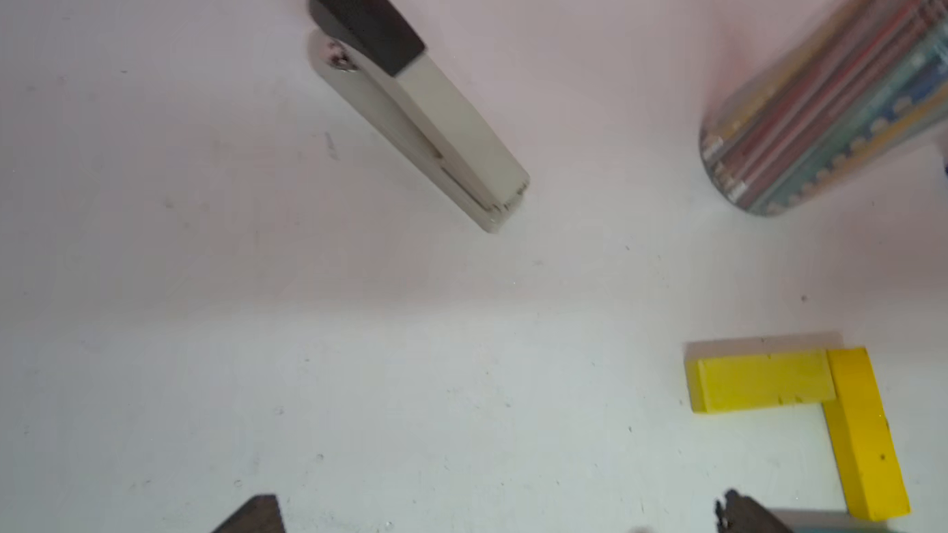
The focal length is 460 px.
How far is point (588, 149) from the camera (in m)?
0.293
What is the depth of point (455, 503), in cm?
22.6
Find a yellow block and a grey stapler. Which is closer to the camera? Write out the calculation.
Yellow block: pixel (856, 415), depth ≈ 26.9 cm
Grey stapler: pixel (368, 56), depth ≈ 22.3 cm
Compare the depths: 22.3 < 26.9
Closer to the camera: grey stapler
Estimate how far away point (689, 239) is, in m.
0.292
